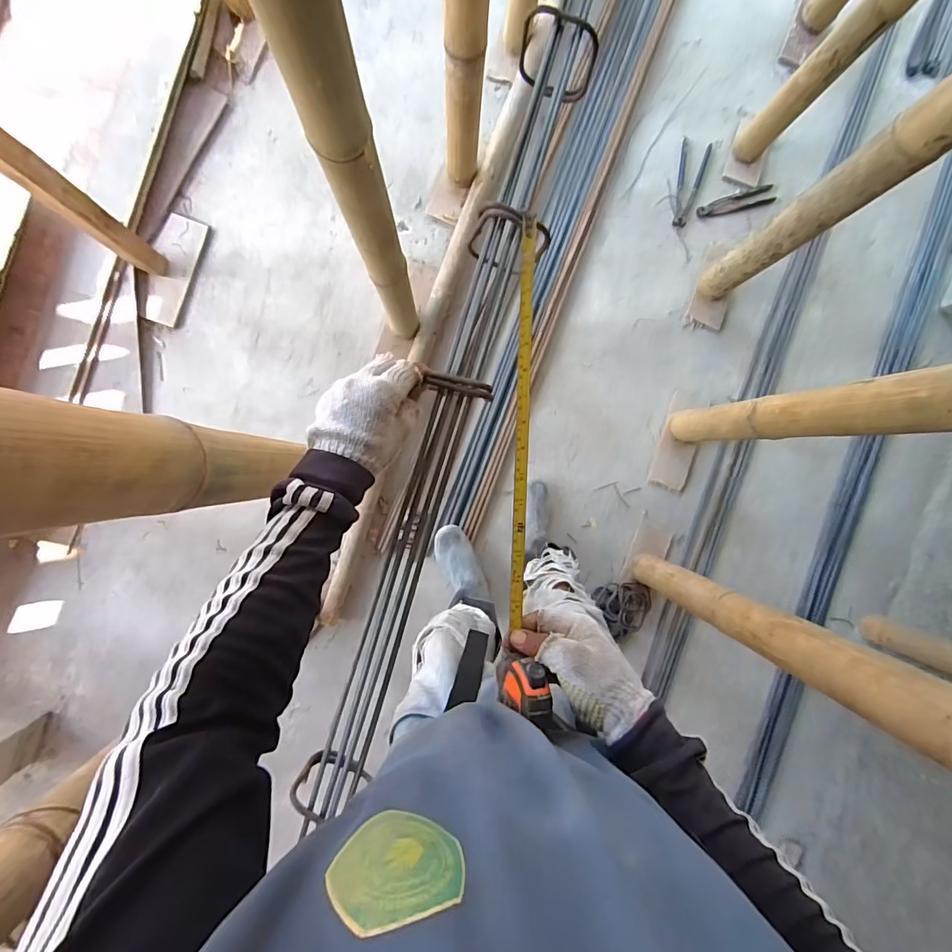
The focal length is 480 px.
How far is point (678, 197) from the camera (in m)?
1.377
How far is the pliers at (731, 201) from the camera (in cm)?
139.2
